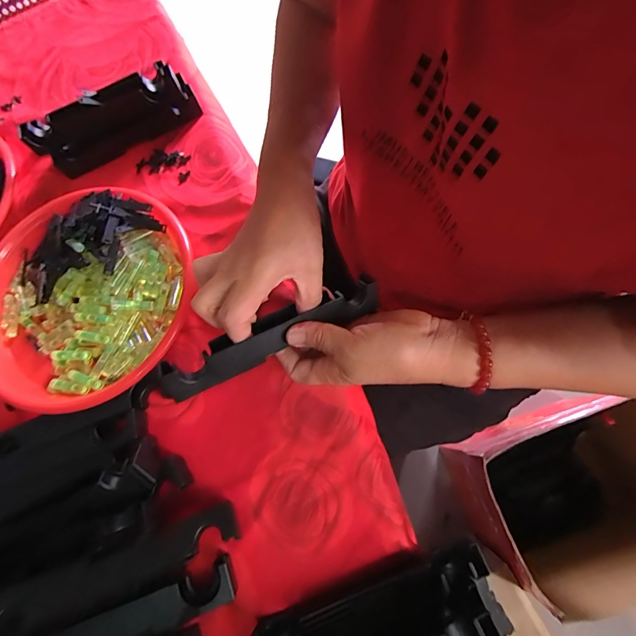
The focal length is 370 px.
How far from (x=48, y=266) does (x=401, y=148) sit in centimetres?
39.9

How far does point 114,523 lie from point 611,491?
85.8 centimetres

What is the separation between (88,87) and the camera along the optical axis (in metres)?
0.55

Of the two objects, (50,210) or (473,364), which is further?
(50,210)

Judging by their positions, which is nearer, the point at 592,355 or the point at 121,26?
the point at 592,355

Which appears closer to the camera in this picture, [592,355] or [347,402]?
[592,355]

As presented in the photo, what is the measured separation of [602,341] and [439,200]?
15.0cm

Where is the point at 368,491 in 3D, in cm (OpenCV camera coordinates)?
(4.6, 15.7, 33.3)

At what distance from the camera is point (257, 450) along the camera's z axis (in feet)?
1.18

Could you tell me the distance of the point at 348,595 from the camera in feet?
1.03

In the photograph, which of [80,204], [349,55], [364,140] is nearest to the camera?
[349,55]

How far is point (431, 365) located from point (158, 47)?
60.4cm

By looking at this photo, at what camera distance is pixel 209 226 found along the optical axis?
0.44 meters

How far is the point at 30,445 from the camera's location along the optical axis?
36.7cm

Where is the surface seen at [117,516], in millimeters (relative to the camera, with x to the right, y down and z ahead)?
(-171, 170, 315)

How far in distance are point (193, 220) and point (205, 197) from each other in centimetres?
3.4

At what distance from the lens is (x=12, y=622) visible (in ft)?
0.93

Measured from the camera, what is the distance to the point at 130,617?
296 mm

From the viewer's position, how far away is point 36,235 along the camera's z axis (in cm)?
44.6

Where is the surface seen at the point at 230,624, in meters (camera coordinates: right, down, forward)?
(-0.077, 0.270, 0.324)

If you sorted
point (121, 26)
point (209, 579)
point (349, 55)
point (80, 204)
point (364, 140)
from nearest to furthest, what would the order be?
point (349, 55)
point (364, 140)
point (209, 579)
point (80, 204)
point (121, 26)

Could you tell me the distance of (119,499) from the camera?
0.32m

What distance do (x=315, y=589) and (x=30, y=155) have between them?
2.097 ft
